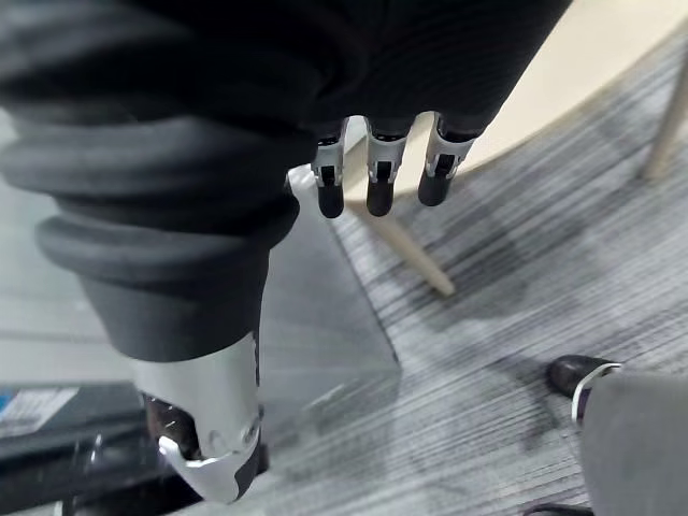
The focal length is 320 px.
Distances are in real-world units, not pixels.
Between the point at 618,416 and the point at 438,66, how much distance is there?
0.977 ft

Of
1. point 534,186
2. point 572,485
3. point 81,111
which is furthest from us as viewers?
point 534,186

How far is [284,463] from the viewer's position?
0.740m

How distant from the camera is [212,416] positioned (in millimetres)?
91

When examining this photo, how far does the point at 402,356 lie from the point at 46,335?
55.7 cm

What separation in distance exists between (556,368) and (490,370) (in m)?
0.097

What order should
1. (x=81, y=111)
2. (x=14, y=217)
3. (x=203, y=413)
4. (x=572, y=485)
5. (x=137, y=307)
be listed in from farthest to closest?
(x=572, y=485), (x=14, y=217), (x=203, y=413), (x=137, y=307), (x=81, y=111)

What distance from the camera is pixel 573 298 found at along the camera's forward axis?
0.523 metres

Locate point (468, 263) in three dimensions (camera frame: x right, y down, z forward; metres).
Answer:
(0.253, -0.012, 0.618)

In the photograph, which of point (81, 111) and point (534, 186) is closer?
point (81, 111)

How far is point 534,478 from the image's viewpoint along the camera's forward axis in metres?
0.498

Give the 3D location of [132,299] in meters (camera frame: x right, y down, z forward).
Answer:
(-0.040, 0.006, 0.064)

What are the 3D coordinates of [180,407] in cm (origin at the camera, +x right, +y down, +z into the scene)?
(-4.1, 3.7, 8.6)

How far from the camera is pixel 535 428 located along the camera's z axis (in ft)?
1.678

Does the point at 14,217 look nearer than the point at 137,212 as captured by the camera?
No

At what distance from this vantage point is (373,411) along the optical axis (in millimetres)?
655

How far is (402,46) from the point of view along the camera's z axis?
54 mm

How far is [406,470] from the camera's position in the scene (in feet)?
1.962

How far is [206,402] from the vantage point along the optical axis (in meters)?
0.088

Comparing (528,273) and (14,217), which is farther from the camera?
(528,273)

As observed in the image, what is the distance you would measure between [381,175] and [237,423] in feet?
0.396

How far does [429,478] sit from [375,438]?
116 millimetres
